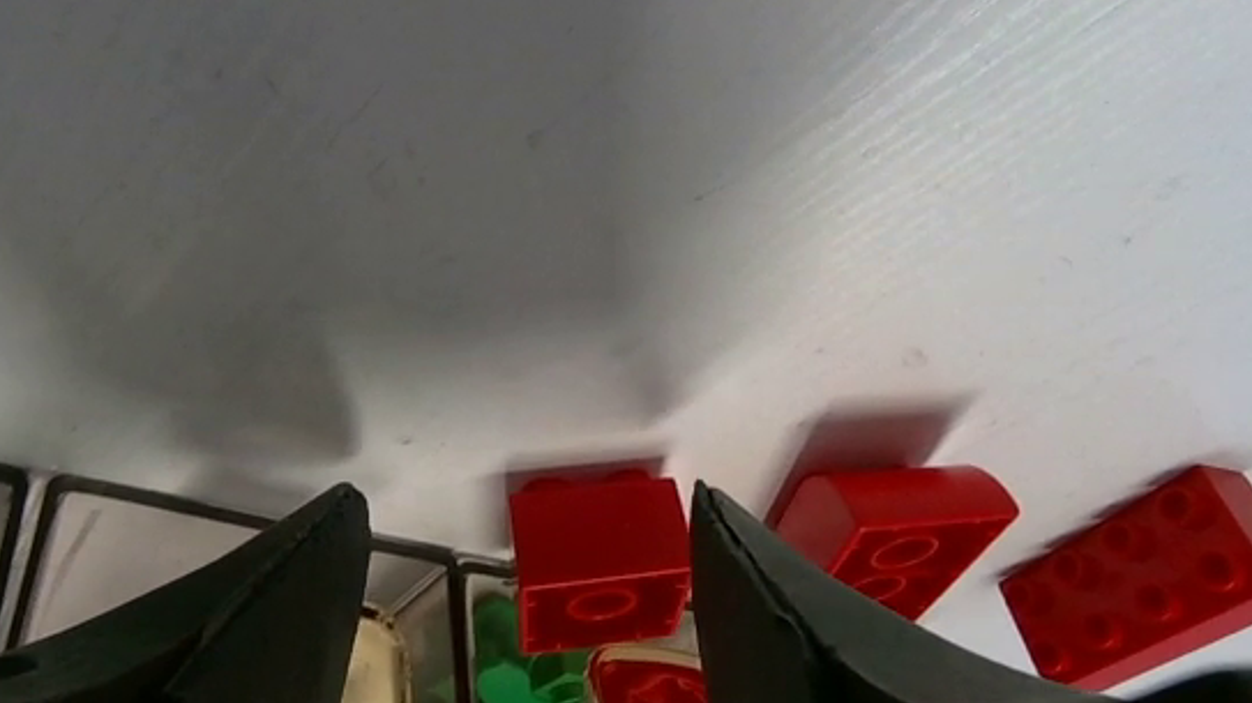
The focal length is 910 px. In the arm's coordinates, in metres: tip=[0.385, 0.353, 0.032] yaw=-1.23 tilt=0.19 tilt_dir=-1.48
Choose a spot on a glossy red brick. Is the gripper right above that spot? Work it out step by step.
Glossy red brick: pixel (598, 547)
Where the gripper would land: (517, 432)
Offset right in the picture ≈ 0.011 m
Offset up in the picture ≈ -0.014 m
Picture right, in the arm's axes = (cos(yaw), sin(yaw)) = (cos(-1.23), sin(-1.23)) = (0.334, -0.942)
Picture up, in the arm's axes = (-sin(yaw), cos(yaw)) = (0.942, 0.334)
Move = offset right * picture right + offset up * picture up = 0.011 * (0.334, -0.942) + (-0.014) * (0.942, 0.334) = (-0.010, -0.015) m
Goal = tip + move = (0.385, 0.353) + (-0.010, -0.015) = (0.375, 0.338) m
Distance to move = sqrt((-0.010)^2 + (-0.015)^2) = 0.018 m
Lined up (within 0.02 m)? 0.018 < 0.02, so yes
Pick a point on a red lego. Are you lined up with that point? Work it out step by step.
Red lego: pixel (900, 531)
Where the gripper would land: (517, 432)
Offset right in the picture ≈ 0.067 m
Offset up in the picture ≈ -0.017 m
Picture right, in the arm's axes = (cos(yaw), sin(yaw)) = (cos(-1.23), sin(-1.23)) = (0.334, -0.942)
Picture up, in the arm's axes = (-sin(yaw), cos(yaw)) = (0.942, 0.334)
Move = offset right * picture right + offset up * picture up = 0.067 * (0.334, -0.942) + (-0.017) * (0.942, 0.334) = (0.006, -0.069) m
Goal = tip + move = (0.385, 0.353) + (0.006, -0.069) = (0.391, 0.284) m
Distance to move = sqrt(0.006^2 + (-0.069)^2) = 0.069 m
Lined up (within 0.02 m)? 0.069 >= 0.02, so no
